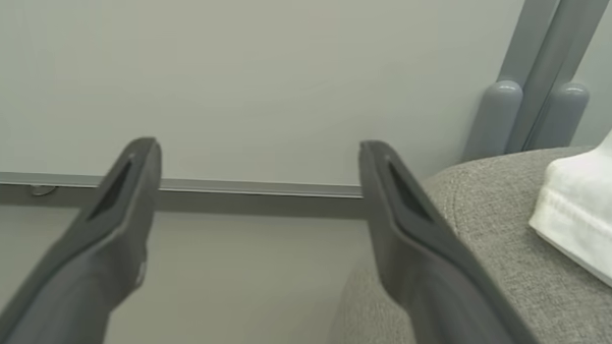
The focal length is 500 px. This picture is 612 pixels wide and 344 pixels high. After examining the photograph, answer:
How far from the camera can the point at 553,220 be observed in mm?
221

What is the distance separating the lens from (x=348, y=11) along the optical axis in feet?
1.550

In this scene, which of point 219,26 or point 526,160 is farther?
point 219,26

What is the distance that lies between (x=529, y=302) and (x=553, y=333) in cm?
1.4

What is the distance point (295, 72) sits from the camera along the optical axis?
0.512 meters

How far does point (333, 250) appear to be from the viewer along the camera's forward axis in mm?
645

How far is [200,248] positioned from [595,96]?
47.4cm

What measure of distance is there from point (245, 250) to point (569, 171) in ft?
1.497

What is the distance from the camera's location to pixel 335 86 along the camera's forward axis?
1.732ft

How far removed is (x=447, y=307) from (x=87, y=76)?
0.505m

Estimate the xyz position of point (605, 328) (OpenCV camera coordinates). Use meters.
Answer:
(0.106, 0.055, 0.198)

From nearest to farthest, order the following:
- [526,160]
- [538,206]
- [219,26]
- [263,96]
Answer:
[538,206]
[526,160]
[219,26]
[263,96]

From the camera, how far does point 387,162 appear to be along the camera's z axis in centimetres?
10.4

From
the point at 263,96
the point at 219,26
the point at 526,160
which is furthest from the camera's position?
the point at 263,96

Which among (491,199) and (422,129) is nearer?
(491,199)

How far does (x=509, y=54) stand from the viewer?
51.8cm

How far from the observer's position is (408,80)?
0.529 meters

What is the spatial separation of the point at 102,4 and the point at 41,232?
328 mm

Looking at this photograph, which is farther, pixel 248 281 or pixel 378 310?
pixel 248 281

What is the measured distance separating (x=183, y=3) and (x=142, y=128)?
0.165 meters

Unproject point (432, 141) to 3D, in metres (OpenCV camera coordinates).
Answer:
(0.142, -0.035, 0.586)

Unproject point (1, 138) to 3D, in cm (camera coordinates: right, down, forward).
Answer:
(-35.8, -3.6, 54.7)

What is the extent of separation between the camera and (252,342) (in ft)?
1.786
